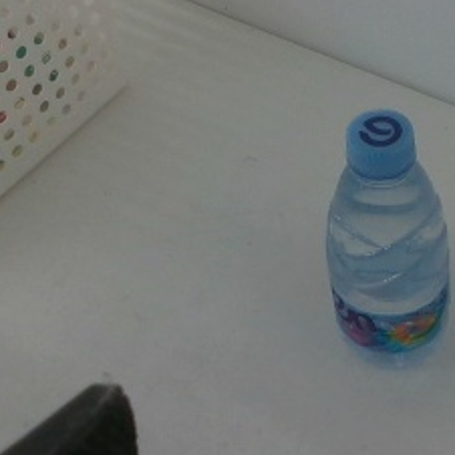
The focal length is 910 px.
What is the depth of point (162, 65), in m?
0.707
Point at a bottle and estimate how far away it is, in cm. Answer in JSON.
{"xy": [389, 242], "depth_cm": 44.0}
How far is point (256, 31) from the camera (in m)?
0.728
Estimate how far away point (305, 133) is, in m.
0.649
